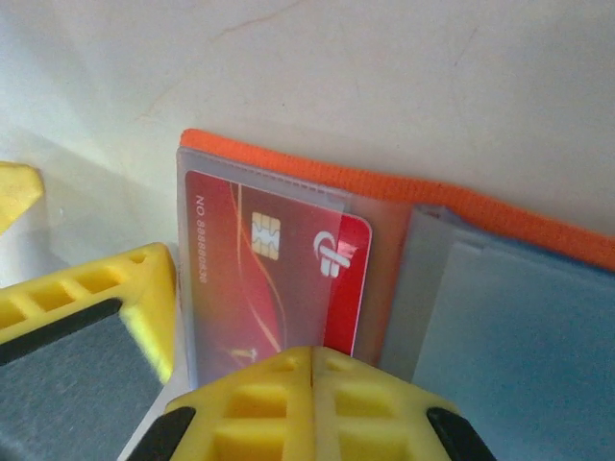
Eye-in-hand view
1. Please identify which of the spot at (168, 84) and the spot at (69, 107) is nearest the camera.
That's the spot at (168, 84).
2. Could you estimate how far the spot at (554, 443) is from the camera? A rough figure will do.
Roughly 8 centimetres.
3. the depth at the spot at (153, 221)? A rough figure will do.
Looks like 13 centimetres.
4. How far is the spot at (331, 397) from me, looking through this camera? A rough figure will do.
7 centimetres.
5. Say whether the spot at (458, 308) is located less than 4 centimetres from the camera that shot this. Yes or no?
no
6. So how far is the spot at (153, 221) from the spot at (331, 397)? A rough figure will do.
Estimated: 9 centimetres.
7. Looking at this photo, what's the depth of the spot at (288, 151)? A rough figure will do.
Roughly 9 centimetres.
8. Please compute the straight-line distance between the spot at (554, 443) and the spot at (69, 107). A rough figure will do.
roughly 18 centimetres
